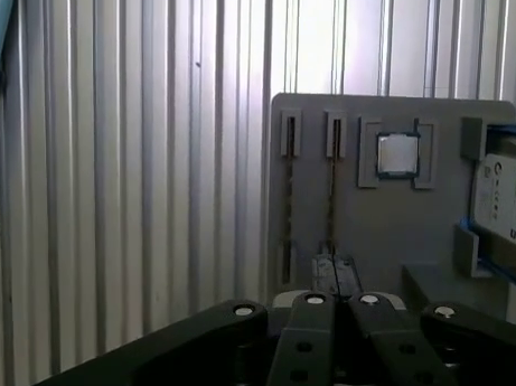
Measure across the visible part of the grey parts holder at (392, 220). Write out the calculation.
Real size ≈ 17.0 cm
Edges: (269, 197), (468, 206)
Size in pixels = sqrt((468 - 269)^2 + (206 - 197)^2) = 199 px
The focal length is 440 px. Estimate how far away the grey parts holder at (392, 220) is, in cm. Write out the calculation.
Depth = focal length * real size / size in pixels = 440 * 17.0 / 199 = 37.6 cm
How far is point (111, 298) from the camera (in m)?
0.38
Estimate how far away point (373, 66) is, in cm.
37.1
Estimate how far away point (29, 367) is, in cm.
38.4
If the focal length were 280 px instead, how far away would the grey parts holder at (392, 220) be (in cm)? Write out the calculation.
Depth = focal length * real size / size in pixels = 280 * 17.0 / 199 = 23.9 cm
